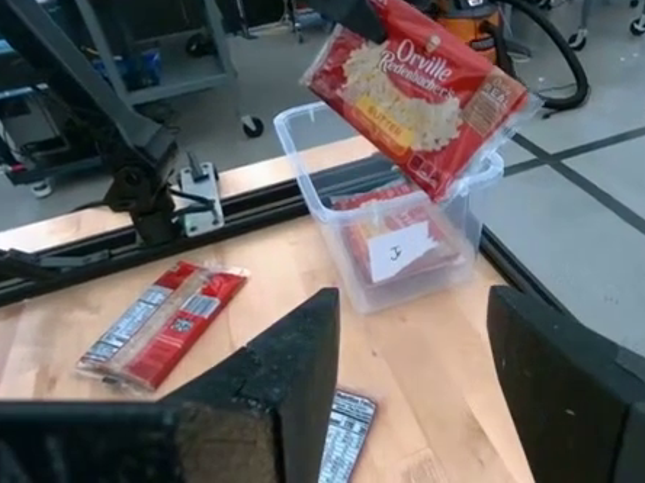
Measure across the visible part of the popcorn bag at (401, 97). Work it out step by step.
True size ≈ 10.2 cm
Opposite edges: (365, 137), (455, 38)
Apparent size = sqrt((455 - 365)^2 + (137 - 38)^2) = 134 px
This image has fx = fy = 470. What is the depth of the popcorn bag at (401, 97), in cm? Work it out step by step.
Distance from the camera = focal length * true size / apparent size = 470 * 10.2 / 134 = 35.8 cm
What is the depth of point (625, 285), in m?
1.60
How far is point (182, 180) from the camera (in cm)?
70.9
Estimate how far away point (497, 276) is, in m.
0.53
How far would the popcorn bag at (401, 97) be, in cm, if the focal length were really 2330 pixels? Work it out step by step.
Distance from the camera = focal length * true size / apparent size = 2330 * 10.2 / 134 = 177.4 cm
